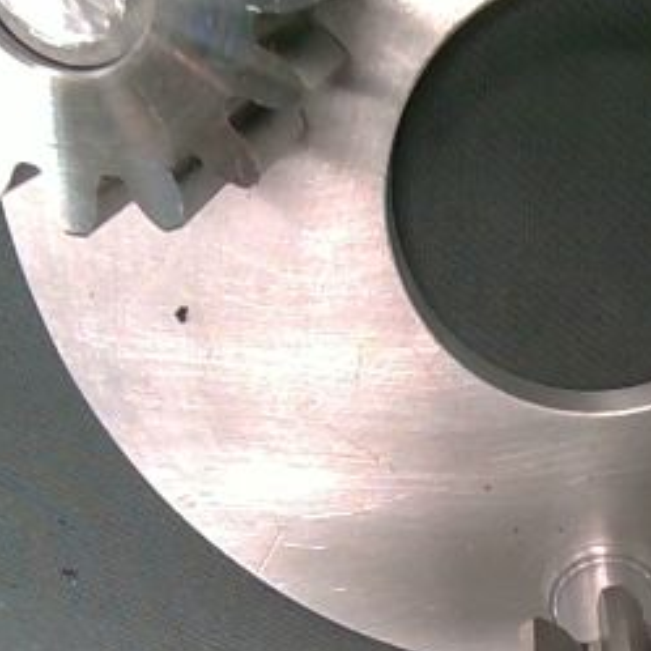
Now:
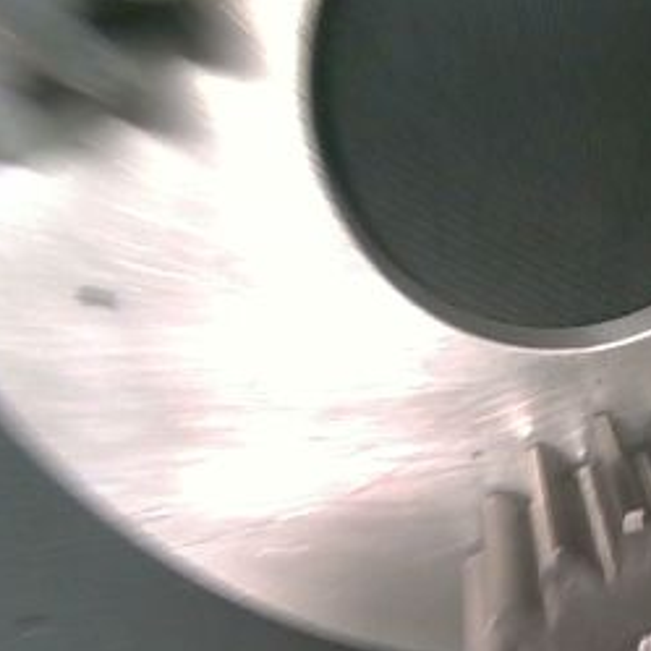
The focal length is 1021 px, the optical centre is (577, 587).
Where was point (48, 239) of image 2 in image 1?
[151, 262]
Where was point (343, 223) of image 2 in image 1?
[403, 284]
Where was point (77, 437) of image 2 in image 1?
[145, 427]
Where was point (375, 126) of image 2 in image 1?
[441, 205]
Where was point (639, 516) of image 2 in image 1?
moved
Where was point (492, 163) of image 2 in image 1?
[535, 248]
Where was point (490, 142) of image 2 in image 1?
[536, 231]
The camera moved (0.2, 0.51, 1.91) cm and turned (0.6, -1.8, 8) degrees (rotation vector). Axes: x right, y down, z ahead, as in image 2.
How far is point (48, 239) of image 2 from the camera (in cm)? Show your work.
In image 1: (151, 262)
Lens distortion: too large to triangulate
Depth: about 9.9 cm
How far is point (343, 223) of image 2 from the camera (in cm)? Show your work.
In image 1: (403, 284)
Lens distortion: small
Without the rotation = (403, 284) rotated by (-0.6, 1.8, -8) degrees = (397, 322)
Disparity in y = 322 - 223 = 99 px
Pixels from centre = 322 - 587 = -265 px
Depth = (focal length * move down - pixels from centre * move ahead) / disparity = (1021 * 0.51 - (-265) * 1.91) / 99 = (520.71 - (-506.15)) / 99 = 1026.86 / 99 = 10.4 cm
